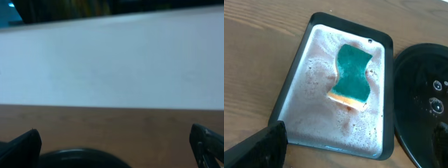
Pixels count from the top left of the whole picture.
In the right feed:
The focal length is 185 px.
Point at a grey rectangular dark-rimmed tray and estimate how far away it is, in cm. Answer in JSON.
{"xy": [299, 111], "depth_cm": 29.7}
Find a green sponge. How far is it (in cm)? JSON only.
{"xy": [353, 73], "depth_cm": 34.7}
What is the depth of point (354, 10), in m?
0.50
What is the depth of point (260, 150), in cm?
7.1
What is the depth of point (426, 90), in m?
0.42
